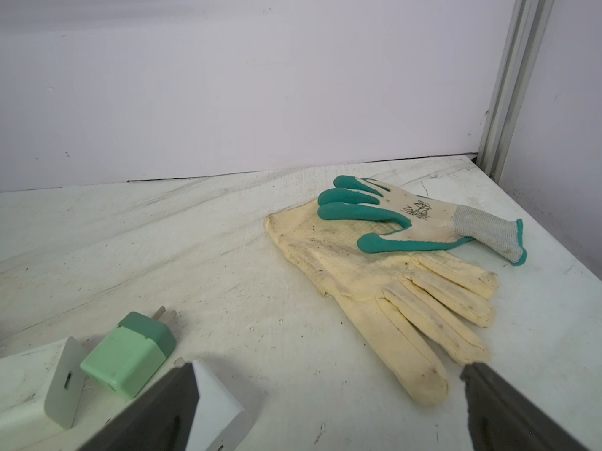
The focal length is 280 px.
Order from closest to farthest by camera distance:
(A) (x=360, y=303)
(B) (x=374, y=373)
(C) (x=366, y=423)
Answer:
(C) (x=366, y=423)
(B) (x=374, y=373)
(A) (x=360, y=303)

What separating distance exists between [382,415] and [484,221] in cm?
23.6

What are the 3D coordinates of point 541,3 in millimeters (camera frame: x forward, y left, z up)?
(335, -313, 270)

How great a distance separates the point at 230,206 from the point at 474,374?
1.201 feet

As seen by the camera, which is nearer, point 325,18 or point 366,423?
point 366,423

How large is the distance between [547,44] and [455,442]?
17.63 inches

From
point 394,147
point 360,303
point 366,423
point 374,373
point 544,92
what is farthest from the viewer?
point 394,147

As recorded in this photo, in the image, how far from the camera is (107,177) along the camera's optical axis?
48.9 cm

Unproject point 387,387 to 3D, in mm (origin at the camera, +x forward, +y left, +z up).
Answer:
(203, -63, -109)

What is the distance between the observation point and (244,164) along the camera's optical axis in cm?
47.9

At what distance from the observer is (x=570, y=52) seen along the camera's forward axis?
12.18 inches

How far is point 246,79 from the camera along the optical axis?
1.344 feet

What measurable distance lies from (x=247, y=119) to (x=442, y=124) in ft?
1.037

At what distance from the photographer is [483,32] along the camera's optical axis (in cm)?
38.0

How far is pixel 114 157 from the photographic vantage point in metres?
0.469

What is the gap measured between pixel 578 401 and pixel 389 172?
34.1 centimetres

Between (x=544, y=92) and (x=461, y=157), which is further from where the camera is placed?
(x=461, y=157)

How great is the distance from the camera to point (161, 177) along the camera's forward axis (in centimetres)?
48.6

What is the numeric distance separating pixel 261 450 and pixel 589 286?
31.6 centimetres

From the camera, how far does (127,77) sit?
40.7 cm

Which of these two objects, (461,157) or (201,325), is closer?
(201,325)

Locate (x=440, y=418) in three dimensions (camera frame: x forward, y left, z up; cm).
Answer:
(18.4, -9.4, -12.0)

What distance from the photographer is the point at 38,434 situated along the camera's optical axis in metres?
0.201
